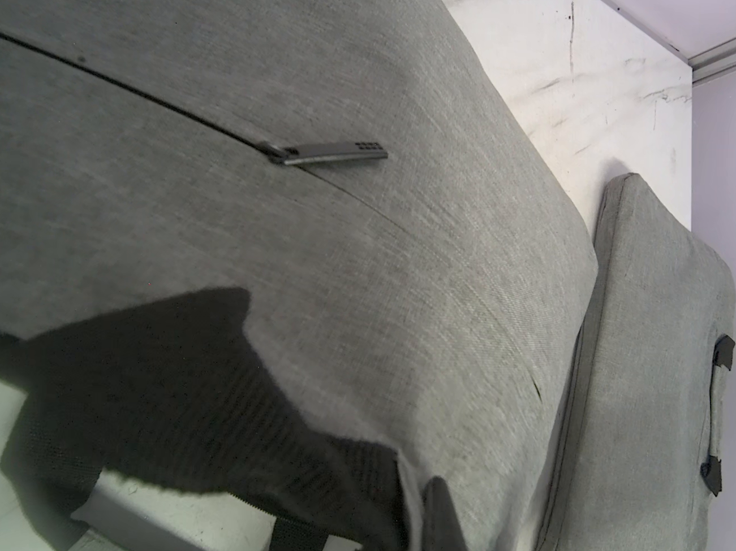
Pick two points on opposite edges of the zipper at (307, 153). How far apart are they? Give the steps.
Actual size ≈ 5.0 cm
Opposite edges: (264, 153), (387, 153)
Apparent size = 387 − 264 = 123 px
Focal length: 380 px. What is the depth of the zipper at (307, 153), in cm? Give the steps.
Depth = focal length × actual size / apparent size = 380 × 5.0 / 123 = 15.4 cm
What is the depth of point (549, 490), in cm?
36.4
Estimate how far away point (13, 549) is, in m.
0.17
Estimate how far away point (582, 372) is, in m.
0.37
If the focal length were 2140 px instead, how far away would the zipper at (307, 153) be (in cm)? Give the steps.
Depth = focal length × actual size / apparent size = 2140 × 5.0 / 123 = 87.0 cm
